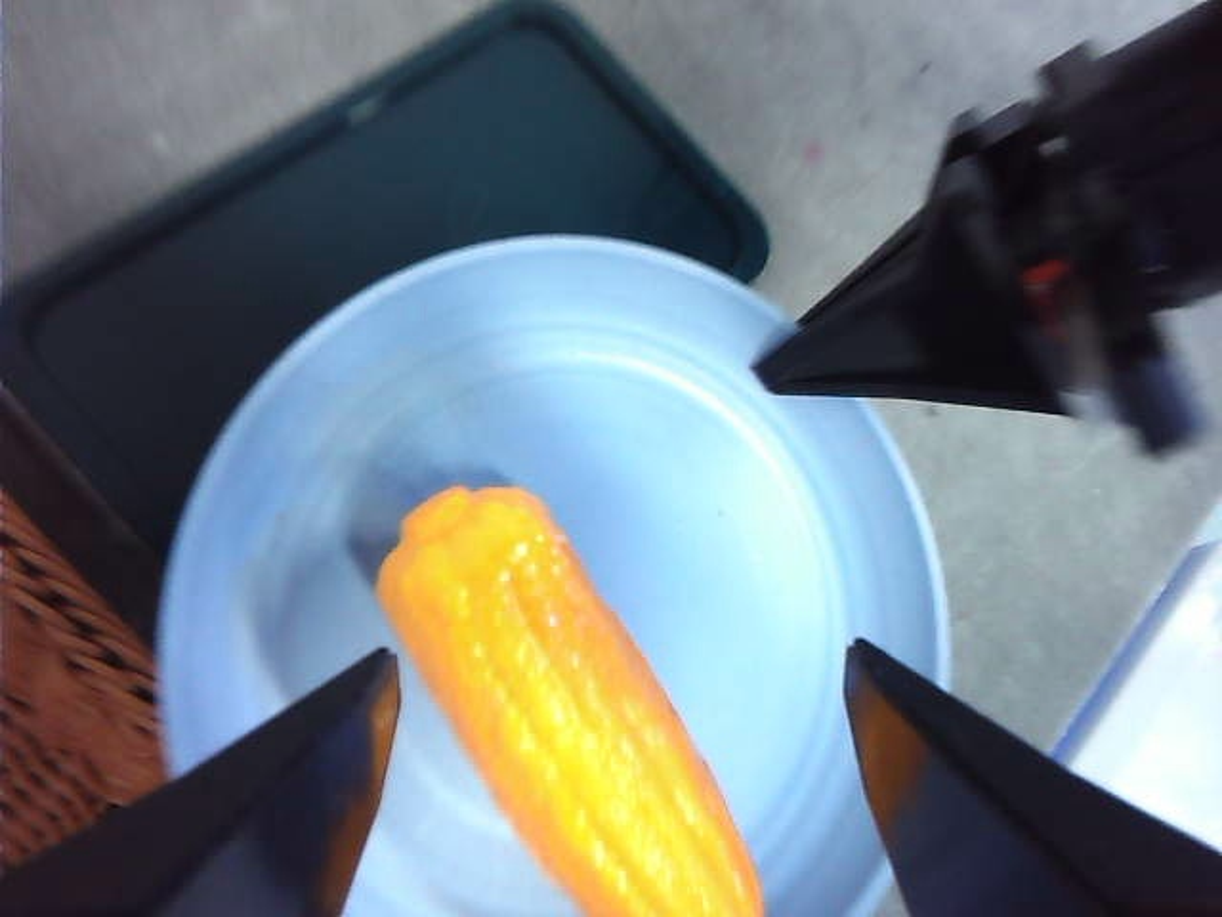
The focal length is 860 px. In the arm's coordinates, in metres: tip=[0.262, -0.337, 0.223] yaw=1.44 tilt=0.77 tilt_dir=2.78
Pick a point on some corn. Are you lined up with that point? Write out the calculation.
Corn: pixel (556, 709)
Going straight down, the gripper lands at: (549, 728)
Error right in the picture ≈ 0.002 m
Error up in the picture ≈ 0.004 m
Picture right, in the arm's axes = (cos(yaw), sin(yaw)) = (cos(1.44), sin(1.44)) = (0.130, 0.991)
Picture up, in the arm's axes = (-sin(yaw), cos(yaw)) = (-0.991, 0.130)
Move = error right * picture right + error up * picture up = 0.002 * (0.130, 0.991) + 0.004 * (-0.991, 0.130) = (-0.004, 0.003) m
Target = tip + move = (0.262, -0.337) + (-0.004, 0.003) = (0.258, -0.334) m
Length of the move = sqrt((-0.004)^2 + 0.003^2) = 0.005 m
Lined up (within 0.02 m)? 0.005 < 0.02, so yes
